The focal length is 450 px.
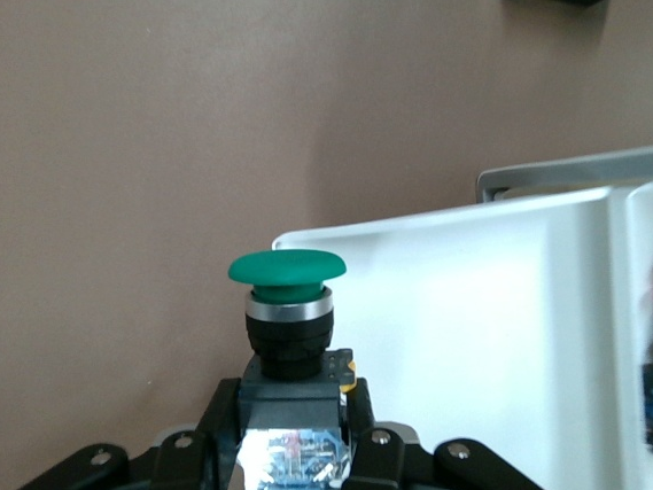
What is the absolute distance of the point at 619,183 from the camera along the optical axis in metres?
0.21

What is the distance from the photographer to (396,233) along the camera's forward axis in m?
0.25

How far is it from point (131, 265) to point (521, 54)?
332 mm

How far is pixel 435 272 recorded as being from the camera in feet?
0.86

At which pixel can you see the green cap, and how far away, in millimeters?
(287,266), 140 millimeters

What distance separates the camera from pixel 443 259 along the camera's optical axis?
0.26m

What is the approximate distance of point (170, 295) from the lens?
0.33 m

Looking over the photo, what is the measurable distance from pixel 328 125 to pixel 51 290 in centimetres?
23.5

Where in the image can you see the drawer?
(468, 306)

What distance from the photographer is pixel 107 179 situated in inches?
12.30

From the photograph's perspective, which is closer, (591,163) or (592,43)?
(591,163)

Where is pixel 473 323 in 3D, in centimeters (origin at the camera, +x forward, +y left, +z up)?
(27.0, -8.9, -4.7)

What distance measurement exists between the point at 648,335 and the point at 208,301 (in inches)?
12.11

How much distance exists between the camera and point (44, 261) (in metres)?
0.32

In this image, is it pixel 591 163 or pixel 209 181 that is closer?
pixel 591 163

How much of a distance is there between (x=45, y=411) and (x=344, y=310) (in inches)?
9.68

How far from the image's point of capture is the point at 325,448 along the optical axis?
0.14 m

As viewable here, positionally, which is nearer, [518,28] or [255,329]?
[255,329]

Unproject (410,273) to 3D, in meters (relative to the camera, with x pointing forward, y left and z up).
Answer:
(0.261, -0.049, -0.017)
